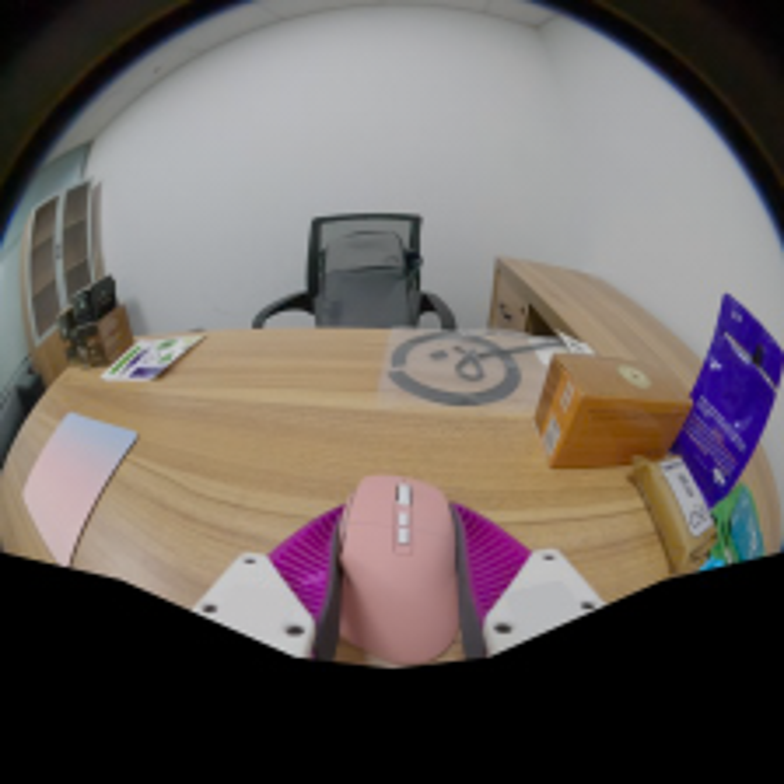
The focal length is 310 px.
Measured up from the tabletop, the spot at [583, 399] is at 7.3 cm.
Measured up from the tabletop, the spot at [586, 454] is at 1.8 cm.
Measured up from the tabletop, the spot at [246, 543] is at 0.0 cm.
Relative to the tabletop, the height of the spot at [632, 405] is 7.0 cm.
